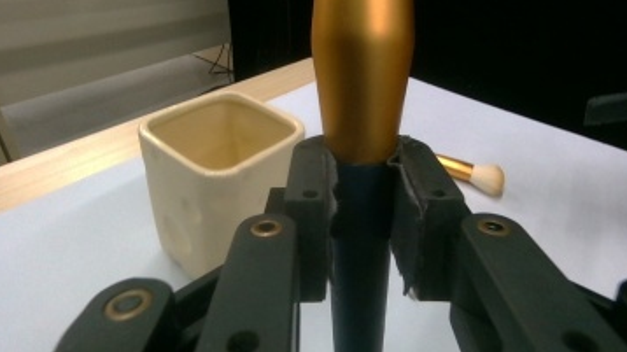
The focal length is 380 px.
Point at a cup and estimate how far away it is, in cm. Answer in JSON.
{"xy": [212, 174], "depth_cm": 19.7}
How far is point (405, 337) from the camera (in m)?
0.246
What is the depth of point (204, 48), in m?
1.726
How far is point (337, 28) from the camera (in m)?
0.075
